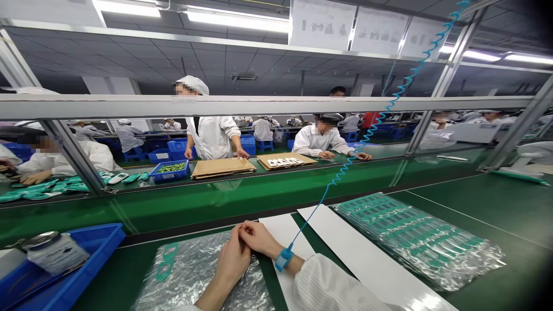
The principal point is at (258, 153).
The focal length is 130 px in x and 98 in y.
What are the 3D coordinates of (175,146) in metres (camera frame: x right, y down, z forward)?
(-1.974, -0.224, 3.208)

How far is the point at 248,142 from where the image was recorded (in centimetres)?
314.1

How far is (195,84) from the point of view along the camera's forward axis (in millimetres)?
988

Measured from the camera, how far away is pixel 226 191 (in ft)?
4.895

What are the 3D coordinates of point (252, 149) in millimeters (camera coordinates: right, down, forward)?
(-135, -126, 3515)

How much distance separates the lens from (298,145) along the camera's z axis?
1327mm

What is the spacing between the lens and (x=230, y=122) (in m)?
1.132

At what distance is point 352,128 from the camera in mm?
4546

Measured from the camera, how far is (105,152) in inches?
41.44

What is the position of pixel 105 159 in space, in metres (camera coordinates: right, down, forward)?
(-1.137, 0.062, 1.001)

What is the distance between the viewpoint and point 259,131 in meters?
3.579

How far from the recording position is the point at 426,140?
1409 millimetres
